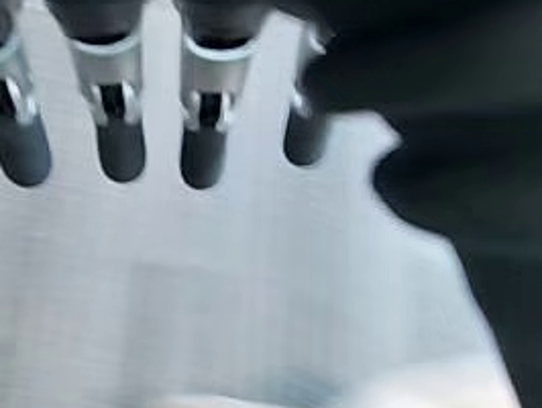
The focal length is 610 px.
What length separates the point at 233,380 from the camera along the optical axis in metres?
0.580

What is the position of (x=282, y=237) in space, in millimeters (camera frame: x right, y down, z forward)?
(10, 34, 640)

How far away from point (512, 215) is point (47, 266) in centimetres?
51.8

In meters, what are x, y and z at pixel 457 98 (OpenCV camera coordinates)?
(0.018, -0.010, 0.065)

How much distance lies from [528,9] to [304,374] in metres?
0.584

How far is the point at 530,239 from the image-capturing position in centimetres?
6.8

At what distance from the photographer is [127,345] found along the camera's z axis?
543 mm

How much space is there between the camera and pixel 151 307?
0.562 meters

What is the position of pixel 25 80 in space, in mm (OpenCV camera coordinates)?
(-55, -28, 133)

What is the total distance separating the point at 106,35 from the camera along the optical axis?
0.135 m

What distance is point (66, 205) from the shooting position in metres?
0.553

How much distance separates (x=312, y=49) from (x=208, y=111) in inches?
3.46

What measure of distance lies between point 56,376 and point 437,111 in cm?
51.1

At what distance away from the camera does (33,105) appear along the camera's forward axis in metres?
0.142

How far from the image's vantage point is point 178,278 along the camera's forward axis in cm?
58.0

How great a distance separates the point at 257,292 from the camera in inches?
24.15
